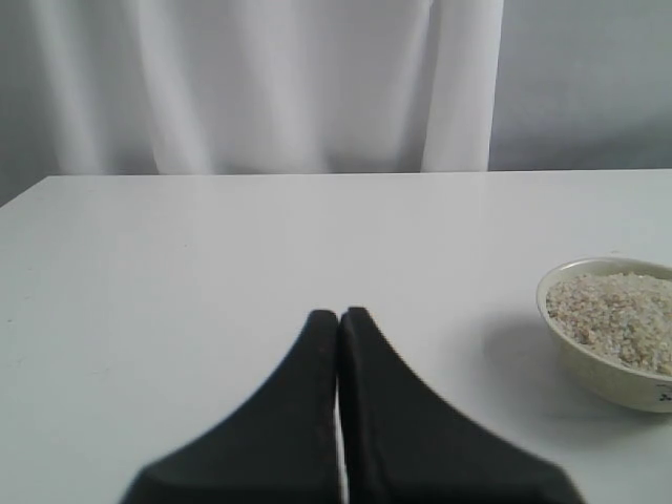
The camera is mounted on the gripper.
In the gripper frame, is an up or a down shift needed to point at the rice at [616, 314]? down
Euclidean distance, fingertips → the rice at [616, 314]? around 28.6 centimetres
